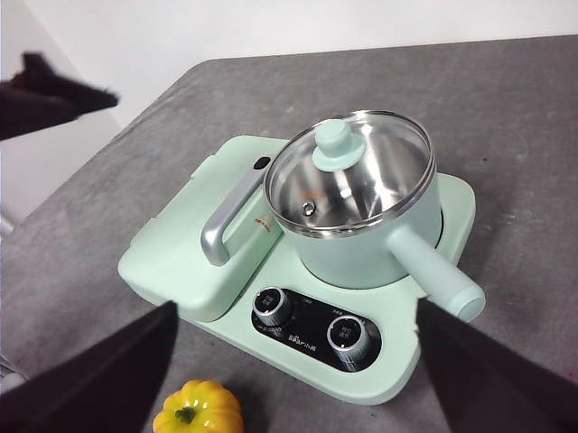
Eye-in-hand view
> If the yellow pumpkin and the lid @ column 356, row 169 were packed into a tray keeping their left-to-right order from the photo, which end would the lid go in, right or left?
Right.
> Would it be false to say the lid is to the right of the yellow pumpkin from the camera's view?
No.
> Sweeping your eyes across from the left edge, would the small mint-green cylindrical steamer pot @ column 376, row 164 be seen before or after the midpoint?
After.
